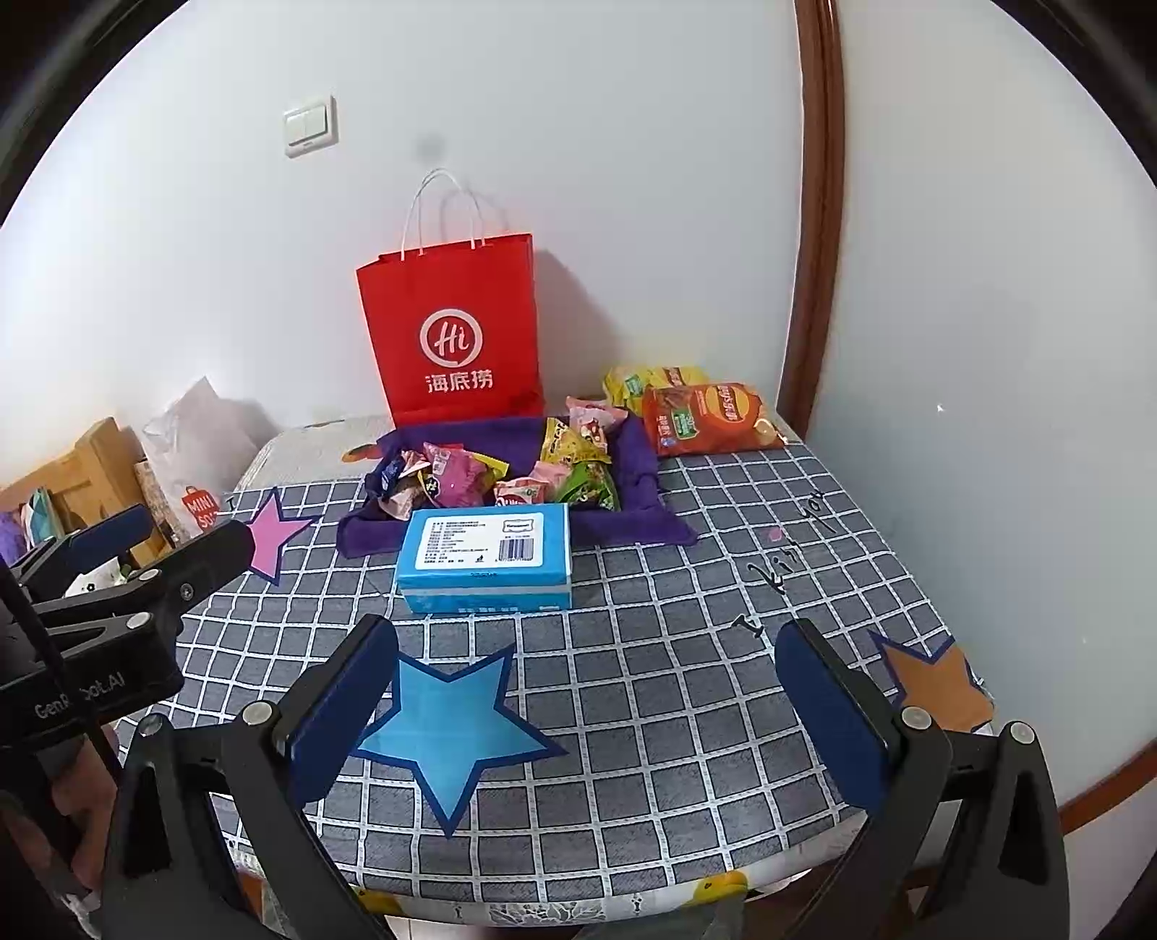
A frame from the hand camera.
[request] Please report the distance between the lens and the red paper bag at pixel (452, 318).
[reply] That's 20.6 inches.
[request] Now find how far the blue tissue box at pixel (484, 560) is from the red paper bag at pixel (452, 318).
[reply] That's roughly 13.0 inches.
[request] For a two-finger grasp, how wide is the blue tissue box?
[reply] Somewhere near 3.9 inches.
